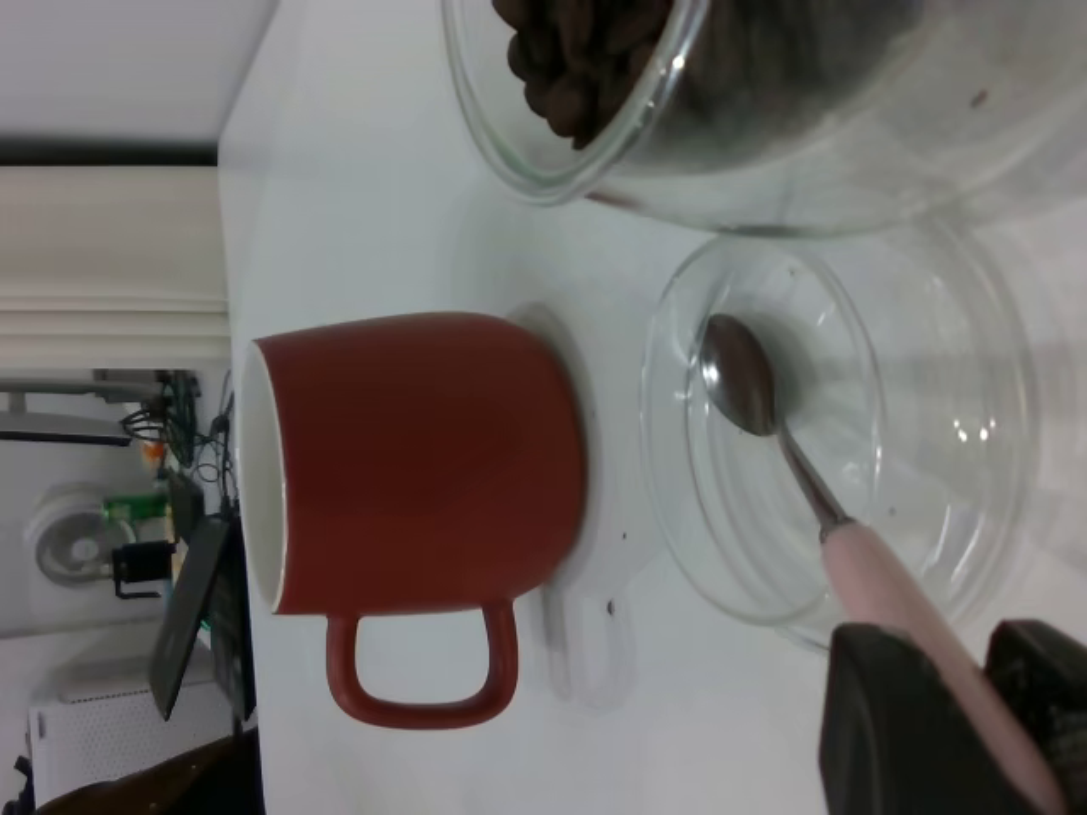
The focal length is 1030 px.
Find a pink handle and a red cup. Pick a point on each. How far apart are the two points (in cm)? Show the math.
Pink handle: pixel (877, 593), depth ≈ 13.0 cm
Red cup: pixel (413, 450), depth ≈ 27.2 cm
Offset in the image plane ≈ 7.6 cm
Depth offset = 27.2 - 13.0 = 14.2 cm
Distance = sqrt(offset in the image plane^2 + depth offset^2) = sqrt(7.6^2 + 14.2^2) = 16.1 cm
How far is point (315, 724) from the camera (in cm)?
68.1
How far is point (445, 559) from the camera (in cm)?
28.2
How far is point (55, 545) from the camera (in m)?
2.724
